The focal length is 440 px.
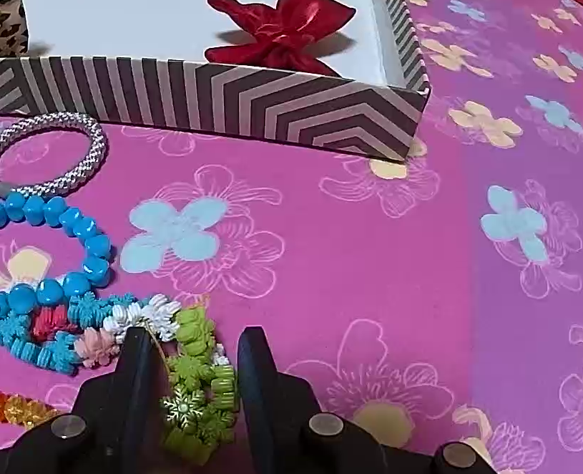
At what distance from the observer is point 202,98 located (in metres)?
0.17

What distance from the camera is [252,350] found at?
0.337ft

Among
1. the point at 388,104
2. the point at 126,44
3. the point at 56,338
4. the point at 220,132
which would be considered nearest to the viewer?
the point at 56,338

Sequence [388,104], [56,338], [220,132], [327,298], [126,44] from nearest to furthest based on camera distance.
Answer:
[56,338] → [327,298] → [388,104] → [220,132] → [126,44]

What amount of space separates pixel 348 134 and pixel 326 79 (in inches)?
1.13

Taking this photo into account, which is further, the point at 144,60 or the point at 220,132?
the point at 220,132

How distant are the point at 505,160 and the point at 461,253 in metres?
0.07

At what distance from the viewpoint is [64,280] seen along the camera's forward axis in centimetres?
13.1

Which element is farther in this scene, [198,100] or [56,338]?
[198,100]

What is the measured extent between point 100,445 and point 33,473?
0.01 meters

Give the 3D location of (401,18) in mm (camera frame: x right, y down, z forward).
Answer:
(67, -118, 218)

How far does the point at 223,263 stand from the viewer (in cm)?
15.1

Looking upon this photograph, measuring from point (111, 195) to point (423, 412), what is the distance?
0.455ft

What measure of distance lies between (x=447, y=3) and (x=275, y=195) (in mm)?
295

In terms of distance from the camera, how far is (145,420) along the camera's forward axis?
0.08 m

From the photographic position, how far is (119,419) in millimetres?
74

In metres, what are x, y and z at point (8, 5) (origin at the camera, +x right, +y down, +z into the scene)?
(-0.153, -0.135, 0.187)

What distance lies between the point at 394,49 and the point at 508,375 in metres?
0.17

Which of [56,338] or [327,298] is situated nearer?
[56,338]

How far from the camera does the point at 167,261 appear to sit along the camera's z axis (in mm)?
148

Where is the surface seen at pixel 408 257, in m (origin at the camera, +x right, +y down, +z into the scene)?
(0.044, 0.008, 0.162)

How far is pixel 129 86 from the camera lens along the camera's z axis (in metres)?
0.17

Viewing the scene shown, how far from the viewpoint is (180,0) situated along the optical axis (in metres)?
0.28
